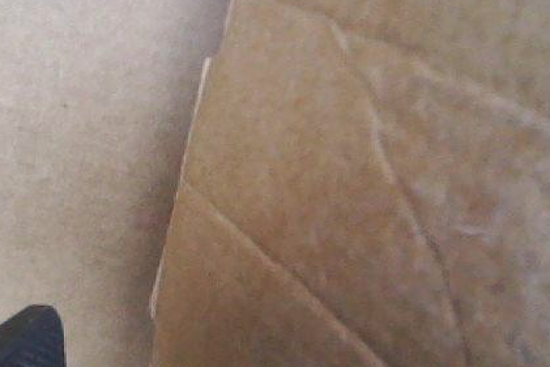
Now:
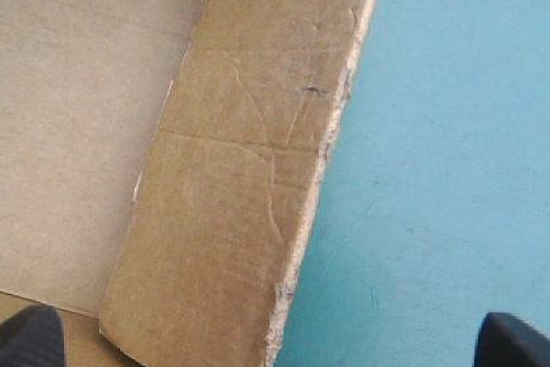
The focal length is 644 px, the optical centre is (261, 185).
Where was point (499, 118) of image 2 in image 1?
out of view
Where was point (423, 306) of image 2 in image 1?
out of view
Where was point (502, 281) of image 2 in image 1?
out of view
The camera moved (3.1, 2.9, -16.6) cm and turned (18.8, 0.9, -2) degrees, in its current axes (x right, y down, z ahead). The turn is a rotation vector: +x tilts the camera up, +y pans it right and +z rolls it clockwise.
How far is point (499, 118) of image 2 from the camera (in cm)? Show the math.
In image 1: out of view, so can't triangulate
Depth ≈ 32.0 cm
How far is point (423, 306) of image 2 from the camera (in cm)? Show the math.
In image 1: out of view, so can't triangulate
Depth ≈ 31.3 cm
